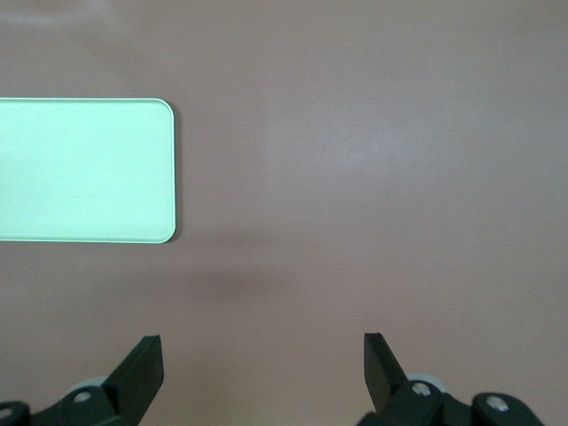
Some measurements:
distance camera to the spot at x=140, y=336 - 67 cm
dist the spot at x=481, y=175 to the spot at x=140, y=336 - 71 cm
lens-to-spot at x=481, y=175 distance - 62 cm
